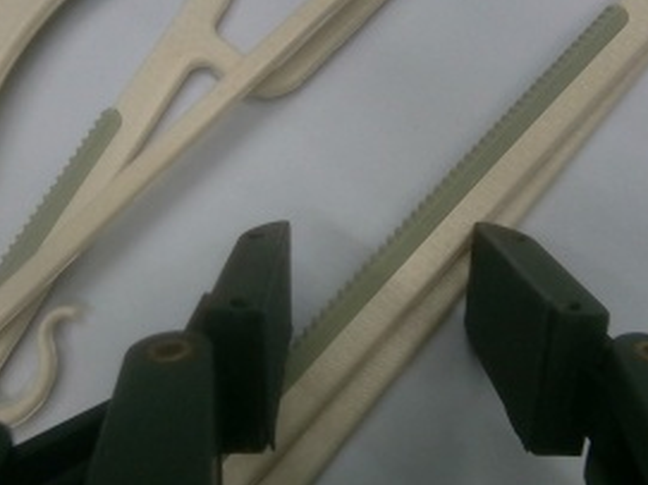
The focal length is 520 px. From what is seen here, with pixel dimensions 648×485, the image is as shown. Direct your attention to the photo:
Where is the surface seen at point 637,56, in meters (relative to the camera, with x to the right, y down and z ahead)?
(0.073, -0.044, 0.118)

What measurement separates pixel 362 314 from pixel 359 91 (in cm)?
5.2

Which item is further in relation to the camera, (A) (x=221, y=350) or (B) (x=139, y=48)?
(B) (x=139, y=48)

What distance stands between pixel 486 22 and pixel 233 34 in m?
0.06

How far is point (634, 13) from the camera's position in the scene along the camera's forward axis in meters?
0.12

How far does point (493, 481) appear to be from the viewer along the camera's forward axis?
0.335 feet

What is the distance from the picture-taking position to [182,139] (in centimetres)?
11.8

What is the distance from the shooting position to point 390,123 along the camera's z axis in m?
0.12

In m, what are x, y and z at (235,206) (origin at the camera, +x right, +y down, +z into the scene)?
(-0.020, -0.008, 0.116)

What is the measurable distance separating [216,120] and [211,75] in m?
0.01

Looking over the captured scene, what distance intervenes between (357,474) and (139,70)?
0.336 ft

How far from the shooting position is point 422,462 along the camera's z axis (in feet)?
0.34

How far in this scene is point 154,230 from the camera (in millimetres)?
116

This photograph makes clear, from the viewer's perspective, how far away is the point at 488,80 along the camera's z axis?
12.1 centimetres

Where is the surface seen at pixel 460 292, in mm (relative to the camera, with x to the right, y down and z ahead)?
(29, 11, 110)

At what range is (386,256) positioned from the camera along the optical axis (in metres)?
0.11

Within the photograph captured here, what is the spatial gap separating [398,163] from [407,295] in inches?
1.19

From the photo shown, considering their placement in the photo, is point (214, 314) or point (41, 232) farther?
point (41, 232)

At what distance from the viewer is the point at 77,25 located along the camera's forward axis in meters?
0.13

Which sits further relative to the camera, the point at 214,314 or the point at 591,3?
the point at 591,3
